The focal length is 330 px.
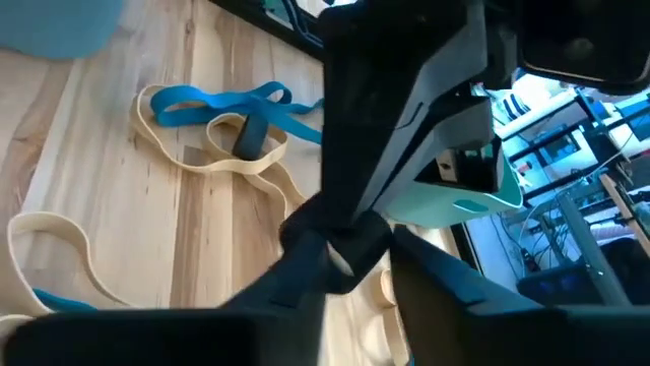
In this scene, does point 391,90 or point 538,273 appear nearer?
point 391,90

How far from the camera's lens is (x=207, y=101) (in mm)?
293

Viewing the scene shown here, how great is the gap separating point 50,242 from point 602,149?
3535 millimetres

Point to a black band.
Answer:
[330, 239]

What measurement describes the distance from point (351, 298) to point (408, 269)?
0.839 feet

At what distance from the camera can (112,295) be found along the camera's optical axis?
0.20 metres

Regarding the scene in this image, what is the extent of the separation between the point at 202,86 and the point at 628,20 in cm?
31.7

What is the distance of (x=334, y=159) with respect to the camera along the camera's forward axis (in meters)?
0.11

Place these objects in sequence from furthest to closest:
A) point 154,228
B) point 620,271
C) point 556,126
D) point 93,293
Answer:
point 556,126
point 620,271
point 154,228
point 93,293

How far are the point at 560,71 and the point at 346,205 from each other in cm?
11.1

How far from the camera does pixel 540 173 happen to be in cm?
335.5

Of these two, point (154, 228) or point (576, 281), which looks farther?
point (576, 281)

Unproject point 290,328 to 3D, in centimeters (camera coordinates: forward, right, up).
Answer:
(4.9, -0.6, -2.2)

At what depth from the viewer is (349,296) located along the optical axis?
321 millimetres

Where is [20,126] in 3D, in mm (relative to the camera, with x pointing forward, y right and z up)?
(210, -201, 37)

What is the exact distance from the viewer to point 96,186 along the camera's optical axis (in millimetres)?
222

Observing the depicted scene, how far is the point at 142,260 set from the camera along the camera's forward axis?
219 millimetres

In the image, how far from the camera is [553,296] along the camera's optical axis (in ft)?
8.18
